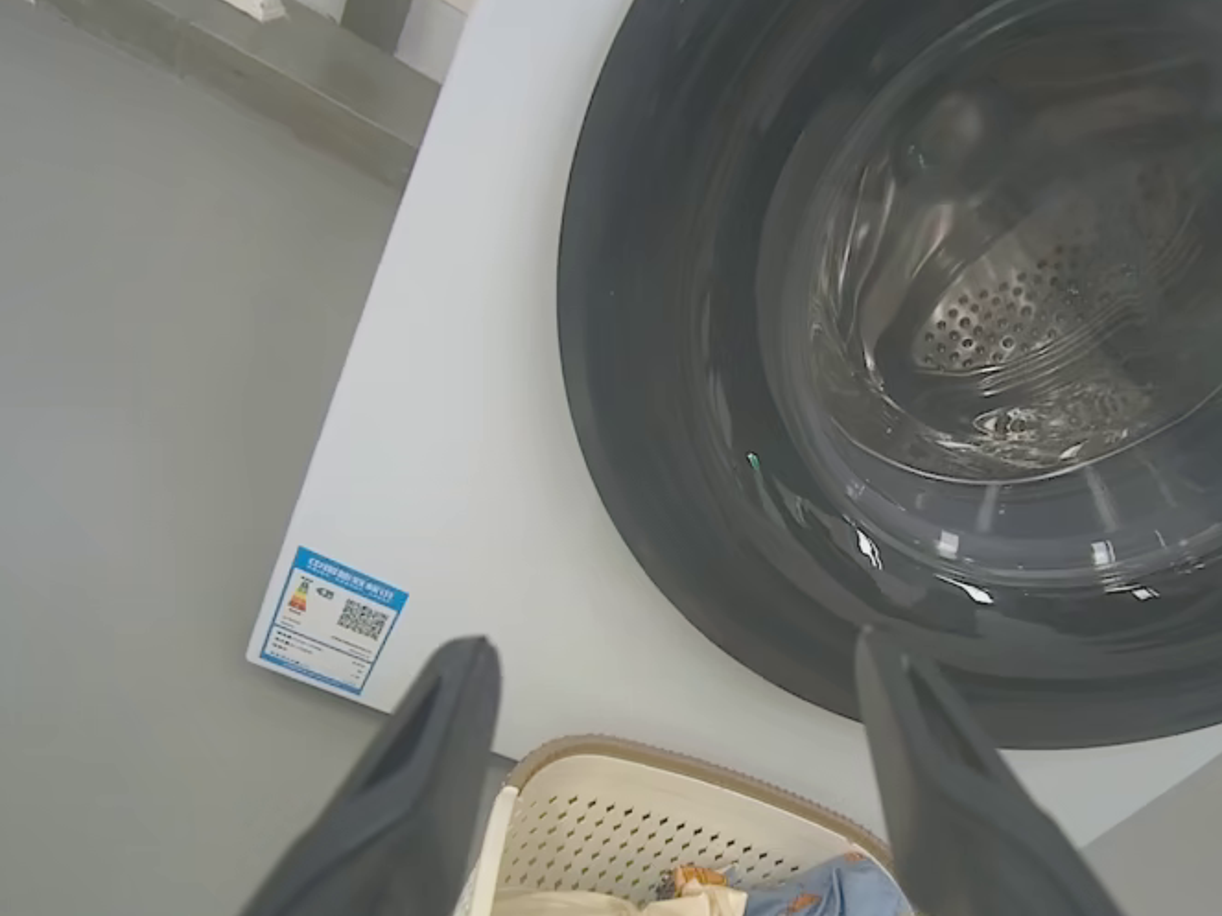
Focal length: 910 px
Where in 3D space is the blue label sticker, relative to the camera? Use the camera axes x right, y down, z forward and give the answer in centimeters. (-20.8, 6.6, 52.5)
